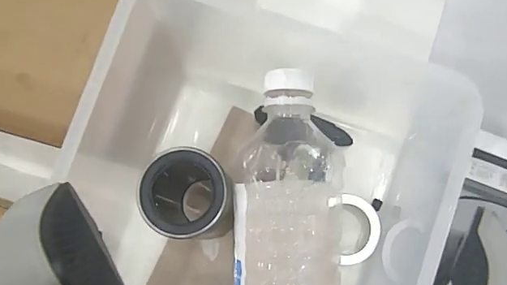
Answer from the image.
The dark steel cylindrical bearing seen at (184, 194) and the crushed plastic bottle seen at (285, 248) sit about 0.077 meters from each other.
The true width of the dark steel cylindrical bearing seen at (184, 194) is 0.053 meters.
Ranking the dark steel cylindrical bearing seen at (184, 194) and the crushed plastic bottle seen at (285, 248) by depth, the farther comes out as the dark steel cylindrical bearing.
